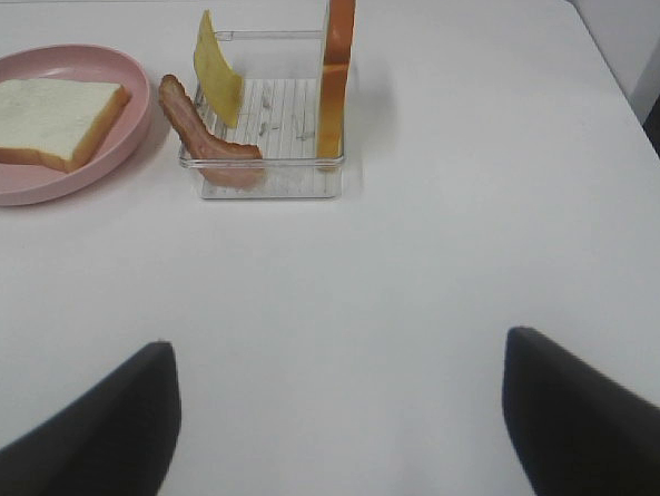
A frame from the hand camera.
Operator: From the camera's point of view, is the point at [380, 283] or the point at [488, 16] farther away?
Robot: point at [488, 16]
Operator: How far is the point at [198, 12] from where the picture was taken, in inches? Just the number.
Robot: 25.9
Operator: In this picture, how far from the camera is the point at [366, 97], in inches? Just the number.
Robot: 21.9
